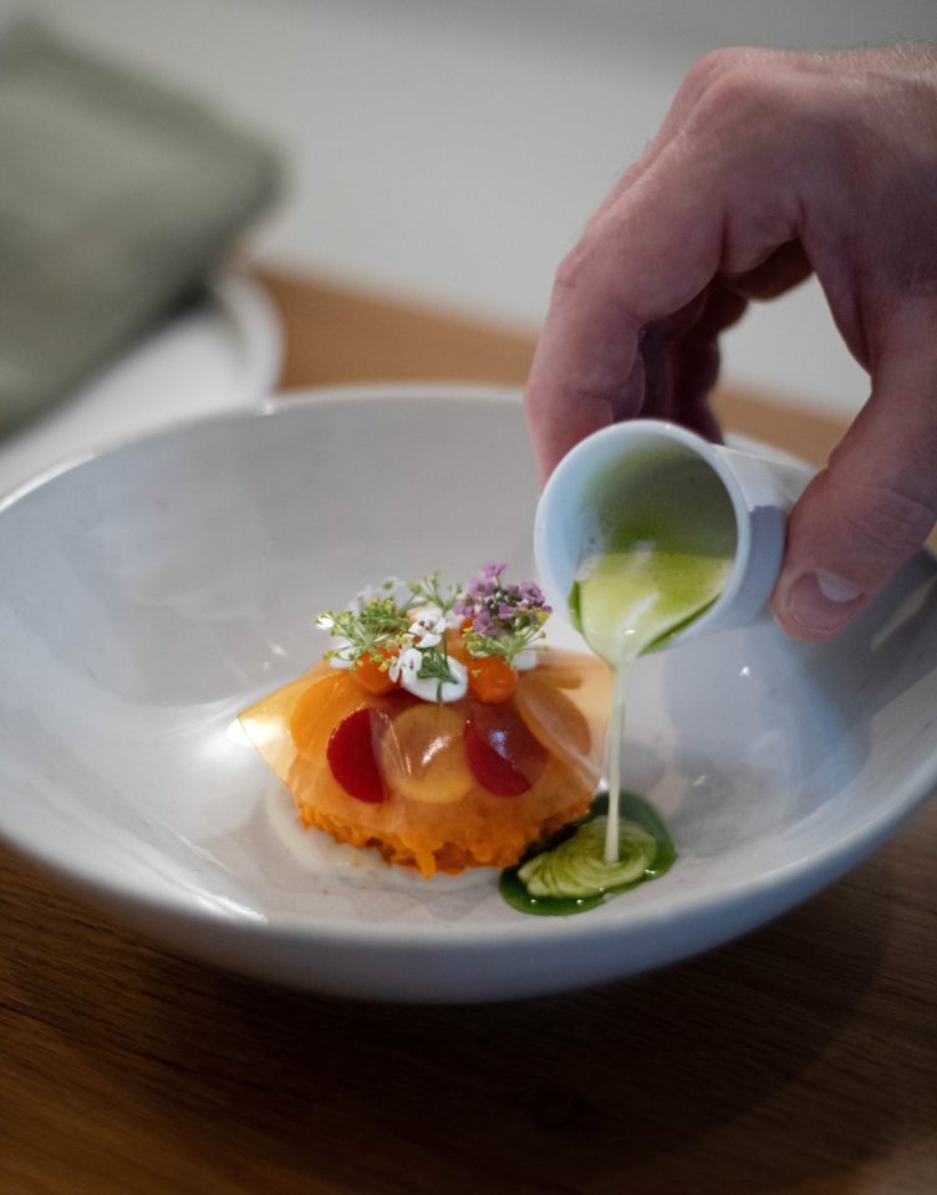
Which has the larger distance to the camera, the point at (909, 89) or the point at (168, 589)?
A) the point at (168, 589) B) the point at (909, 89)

A

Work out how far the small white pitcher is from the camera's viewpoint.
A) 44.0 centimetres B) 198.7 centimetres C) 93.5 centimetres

A

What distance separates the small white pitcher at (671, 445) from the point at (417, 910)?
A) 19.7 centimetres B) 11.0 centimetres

B

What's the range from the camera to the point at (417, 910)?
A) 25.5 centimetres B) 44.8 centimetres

B

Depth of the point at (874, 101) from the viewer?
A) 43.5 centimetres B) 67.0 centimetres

A

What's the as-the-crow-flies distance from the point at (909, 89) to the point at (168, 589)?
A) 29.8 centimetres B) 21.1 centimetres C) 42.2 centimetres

B

